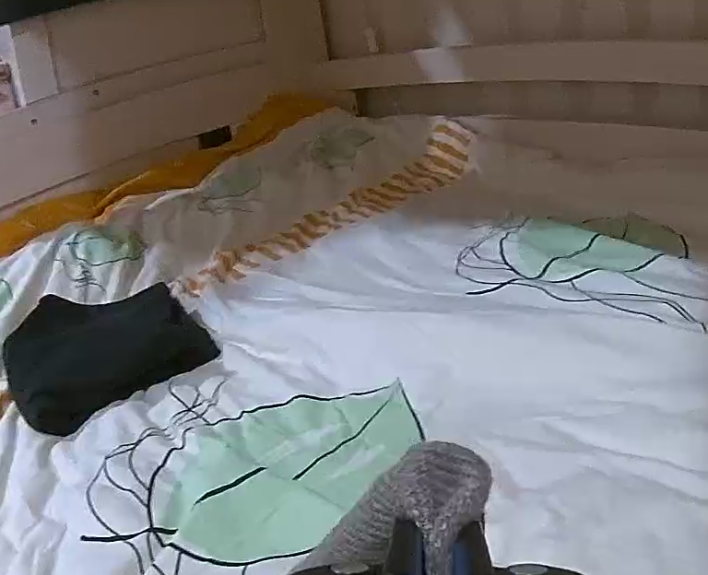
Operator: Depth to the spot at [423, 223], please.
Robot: 991 mm
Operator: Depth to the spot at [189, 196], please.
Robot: 1161 mm
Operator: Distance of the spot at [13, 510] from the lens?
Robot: 550 mm
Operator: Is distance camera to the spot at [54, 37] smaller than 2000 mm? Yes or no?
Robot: Yes
